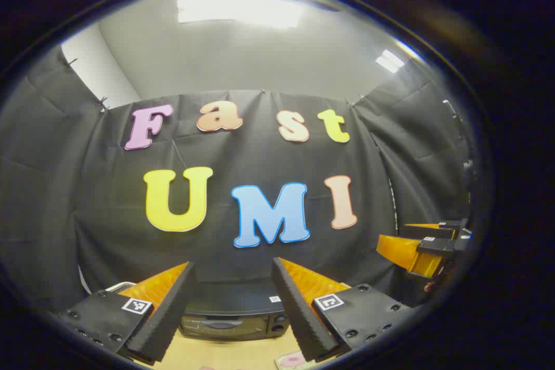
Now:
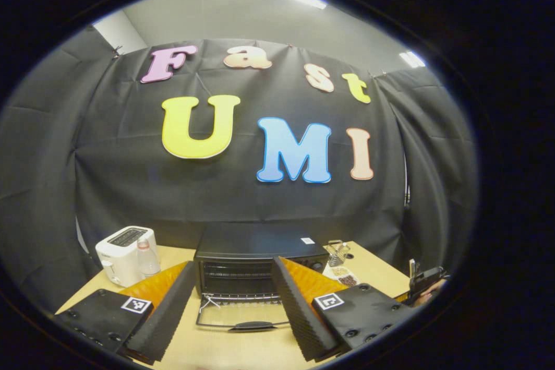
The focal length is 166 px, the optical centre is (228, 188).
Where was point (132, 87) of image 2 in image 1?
[118, 154]
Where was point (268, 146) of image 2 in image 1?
[242, 216]
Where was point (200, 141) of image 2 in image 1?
[179, 215]
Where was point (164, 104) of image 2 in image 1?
[145, 177]
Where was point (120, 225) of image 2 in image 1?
[118, 279]
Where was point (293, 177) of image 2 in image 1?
[270, 240]
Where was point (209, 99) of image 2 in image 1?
[185, 172]
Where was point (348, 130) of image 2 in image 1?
[326, 181]
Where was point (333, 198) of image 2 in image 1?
[314, 251]
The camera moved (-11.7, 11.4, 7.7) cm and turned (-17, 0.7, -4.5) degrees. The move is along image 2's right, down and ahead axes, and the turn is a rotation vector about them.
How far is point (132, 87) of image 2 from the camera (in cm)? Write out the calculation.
In image 1: (118, 154)
Lens distortion: too large to triangulate
Depth by eye ≈ 59.8 cm
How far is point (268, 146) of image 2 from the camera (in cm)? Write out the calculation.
In image 1: (242, 216)
Lens distortion: too large to triangulate
Depth by eye ≈ 67.3 cm
